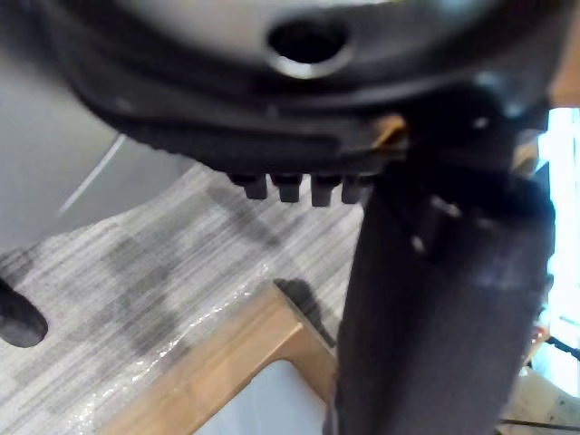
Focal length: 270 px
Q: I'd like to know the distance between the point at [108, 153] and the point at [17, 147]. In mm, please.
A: 27
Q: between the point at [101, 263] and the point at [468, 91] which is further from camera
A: point at [101, 263]
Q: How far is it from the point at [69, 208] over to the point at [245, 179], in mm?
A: 79
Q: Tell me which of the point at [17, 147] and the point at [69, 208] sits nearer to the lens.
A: point at [17, 147]
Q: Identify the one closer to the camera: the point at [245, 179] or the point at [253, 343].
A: point at [245, 179]
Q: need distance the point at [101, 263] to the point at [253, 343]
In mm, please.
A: 356
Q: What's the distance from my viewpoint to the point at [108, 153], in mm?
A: 106
